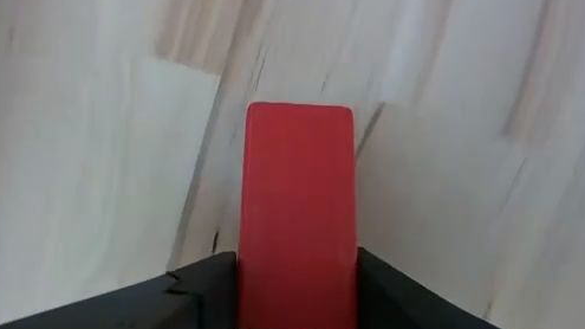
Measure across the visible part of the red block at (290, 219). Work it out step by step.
Real size ≈ 2.8 cm
Edges: (241, 219), (353, 219)
Apparent size = 353 - 241 = 112 px
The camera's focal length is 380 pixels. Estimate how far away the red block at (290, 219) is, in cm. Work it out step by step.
Depth = focal length × real size / apparent size = 380 × 2.8 / 112 = 9.5 cm
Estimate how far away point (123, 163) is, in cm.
11.4
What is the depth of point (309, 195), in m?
0.099
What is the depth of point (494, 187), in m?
0.093
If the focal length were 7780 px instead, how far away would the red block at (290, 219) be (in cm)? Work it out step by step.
Depth = focal length × real size / apparent size = 7780 × 2.8 / 112 = 194.5 cm
